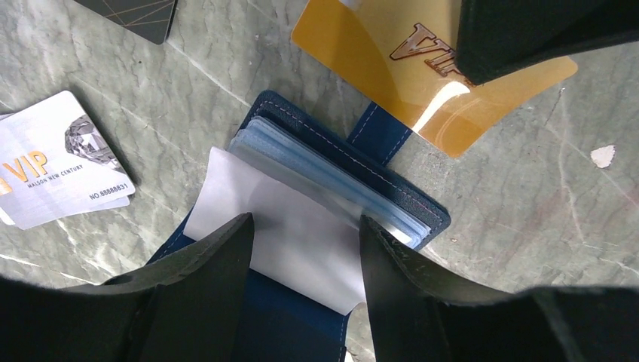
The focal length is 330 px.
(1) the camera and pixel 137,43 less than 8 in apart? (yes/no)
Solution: Yes.
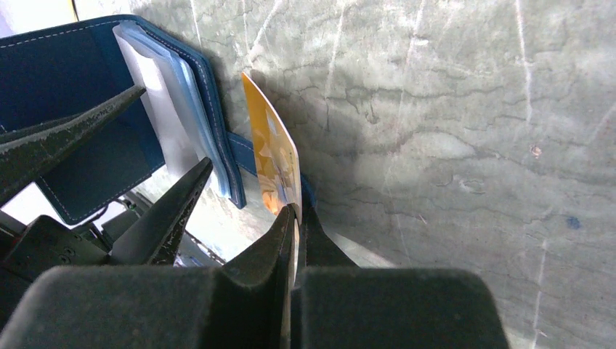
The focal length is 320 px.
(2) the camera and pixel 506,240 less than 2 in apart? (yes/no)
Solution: No.
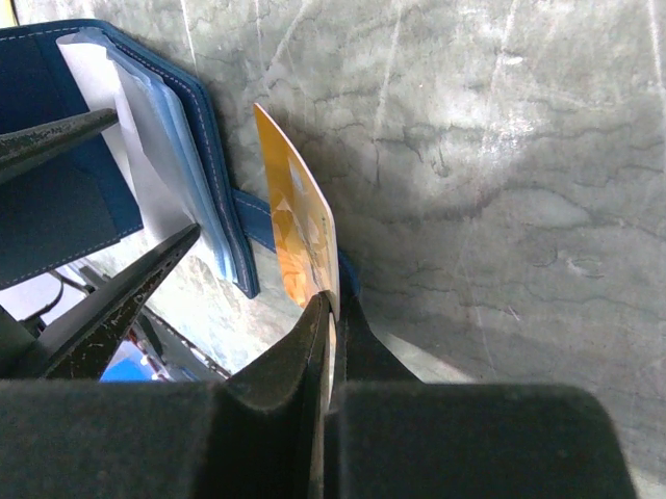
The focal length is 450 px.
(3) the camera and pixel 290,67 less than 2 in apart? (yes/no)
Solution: No.
